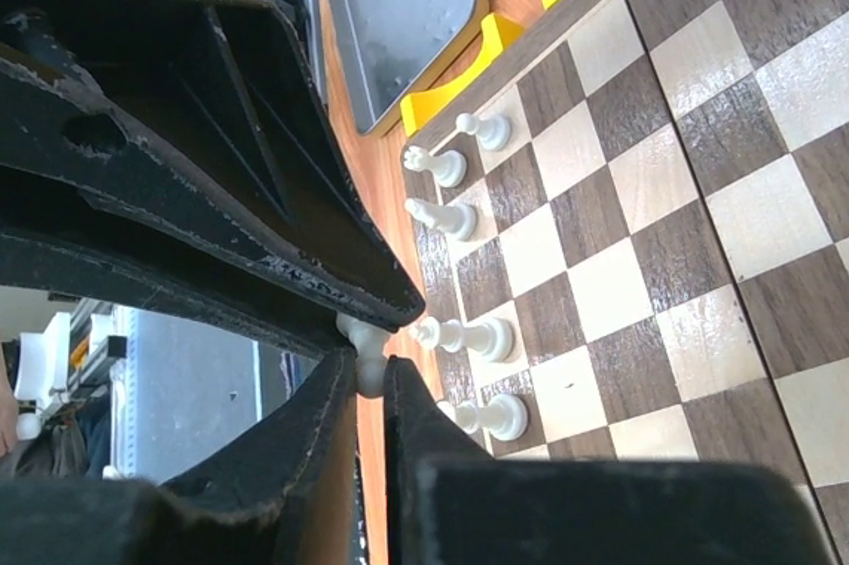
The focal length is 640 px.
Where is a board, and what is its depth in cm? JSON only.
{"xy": [747, 254], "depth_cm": 19.5}
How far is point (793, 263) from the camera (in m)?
0.184
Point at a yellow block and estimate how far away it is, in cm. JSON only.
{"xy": [423, 103], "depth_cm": 34.8}
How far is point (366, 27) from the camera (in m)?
0.447
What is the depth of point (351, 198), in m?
0.148
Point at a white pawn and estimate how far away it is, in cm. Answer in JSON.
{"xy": [488, 128], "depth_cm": 28.3}
